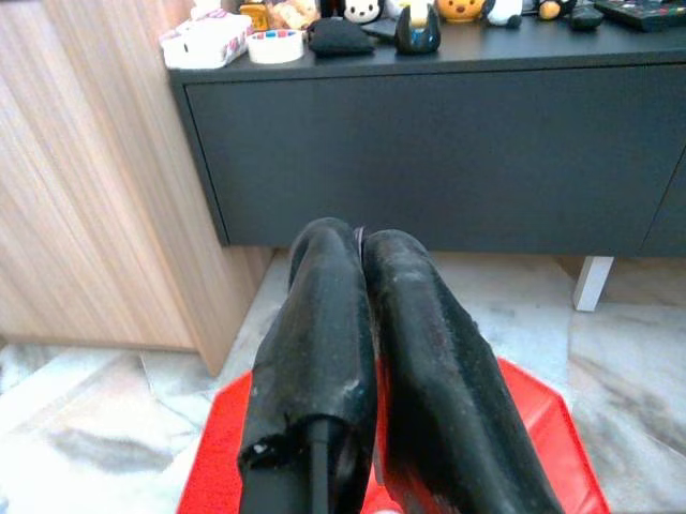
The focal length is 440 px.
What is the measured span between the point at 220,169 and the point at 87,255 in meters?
0.270

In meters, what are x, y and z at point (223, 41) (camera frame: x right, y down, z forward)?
(-0.182, -0.333, 0.685)

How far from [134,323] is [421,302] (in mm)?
884

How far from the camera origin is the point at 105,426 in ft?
2.730

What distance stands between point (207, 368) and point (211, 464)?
0.594m

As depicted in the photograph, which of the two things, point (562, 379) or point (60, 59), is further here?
point (562, 379)

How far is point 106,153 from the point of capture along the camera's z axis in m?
0.609

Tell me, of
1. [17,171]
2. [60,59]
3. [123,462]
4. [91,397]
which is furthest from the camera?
[91,397]

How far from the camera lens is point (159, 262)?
0.724 m

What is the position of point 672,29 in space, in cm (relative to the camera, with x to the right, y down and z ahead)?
(50.4, -33.5, 65.0)

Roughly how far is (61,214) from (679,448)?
1.077 meters

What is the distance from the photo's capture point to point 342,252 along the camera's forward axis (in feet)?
0.248

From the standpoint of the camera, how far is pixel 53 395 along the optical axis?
0.903 metres

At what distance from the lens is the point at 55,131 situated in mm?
601

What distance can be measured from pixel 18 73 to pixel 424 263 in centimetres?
68.2

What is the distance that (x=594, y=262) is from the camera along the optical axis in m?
0.863

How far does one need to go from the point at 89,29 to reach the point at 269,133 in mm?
280

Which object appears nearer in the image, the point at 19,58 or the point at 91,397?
the point at 19,58

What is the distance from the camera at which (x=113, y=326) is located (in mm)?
852

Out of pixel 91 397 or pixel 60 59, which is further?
pixel 91 397

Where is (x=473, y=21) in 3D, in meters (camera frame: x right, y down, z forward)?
(0.258, -0.440, 0.824)

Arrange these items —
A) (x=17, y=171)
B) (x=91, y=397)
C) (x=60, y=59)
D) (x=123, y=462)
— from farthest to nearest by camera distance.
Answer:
1. (x=91, y=397)
2. (x=123, y=462)
3. (x=17, y=171)
4. (x=60, y=59)

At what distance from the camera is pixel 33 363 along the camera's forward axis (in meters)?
0.979
